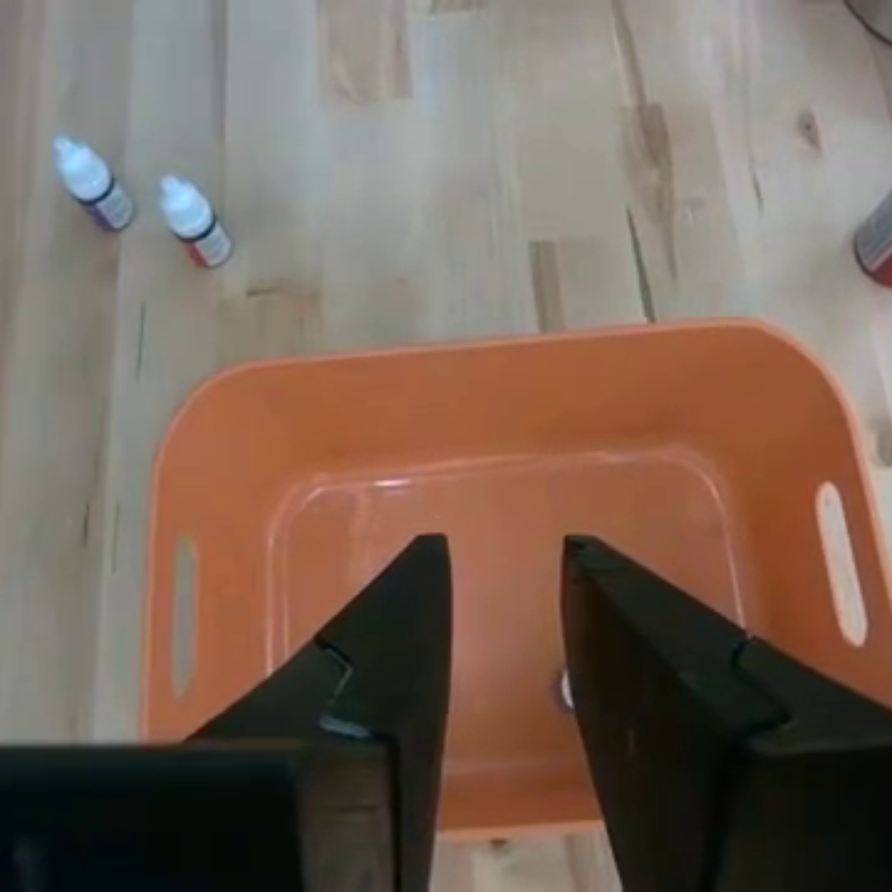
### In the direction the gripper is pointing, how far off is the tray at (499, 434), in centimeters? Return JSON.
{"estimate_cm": 18.0}

